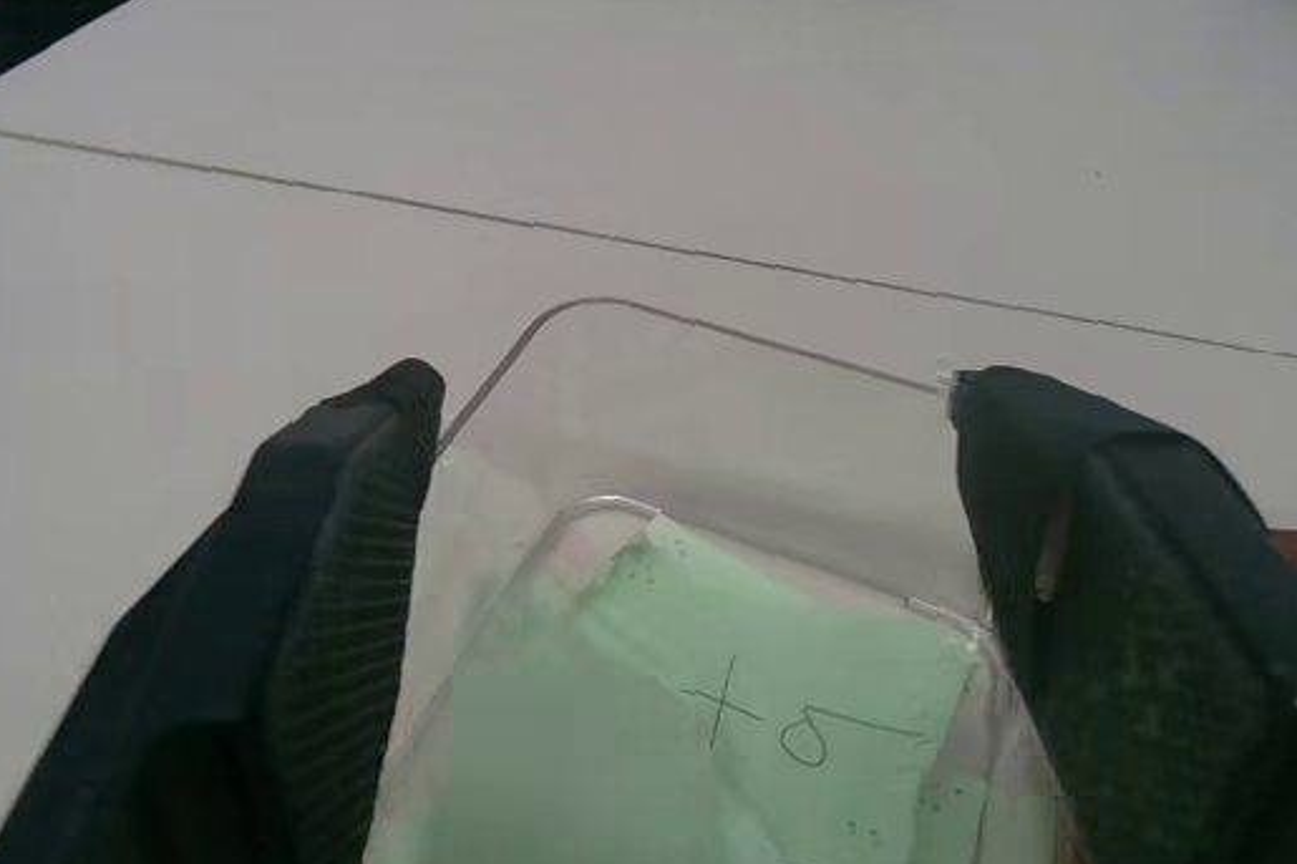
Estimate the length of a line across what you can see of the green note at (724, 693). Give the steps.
True span ≈ 5.8 cm
Edge pixels: (605, 648), (927, 771)
Span in the image = √((927 - 605)² + (771 - 648)²) = 345 px
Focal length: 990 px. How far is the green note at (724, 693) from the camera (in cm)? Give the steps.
Distance from the camera = focal length · true span / span in the image = 990 · 5.8 / 345 = 16.6 cm
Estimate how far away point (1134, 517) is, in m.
0.066
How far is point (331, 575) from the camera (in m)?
0.065
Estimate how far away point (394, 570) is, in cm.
8.3
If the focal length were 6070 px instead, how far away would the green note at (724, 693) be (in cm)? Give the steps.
Distance from the camera = focal length · true span / span in the image = 6070 · 5.8 / 345 = 102.0 cm
